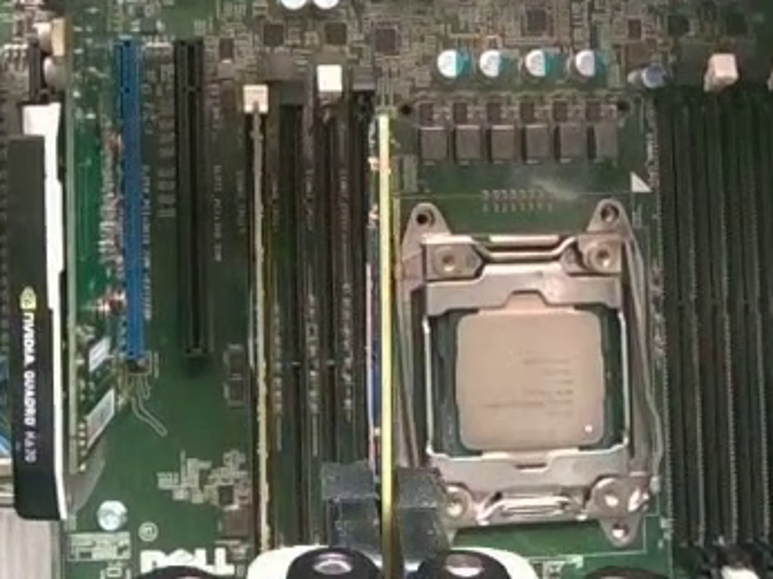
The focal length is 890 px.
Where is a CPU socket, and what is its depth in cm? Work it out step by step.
Location: (535, 421)
Edges: (524, 234), (539, 522)
Apparent size = √((539 − 524)² + (522 − 234)²) = 288 px
Actual size ≈ 8.4 cm
Distance = focal length × actual size ÷ apparent size = 890 × 8.4 ÷ 288 = 26.0 cm
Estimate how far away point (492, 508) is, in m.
0.255
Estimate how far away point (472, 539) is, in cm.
25.8
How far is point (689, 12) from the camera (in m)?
0.272
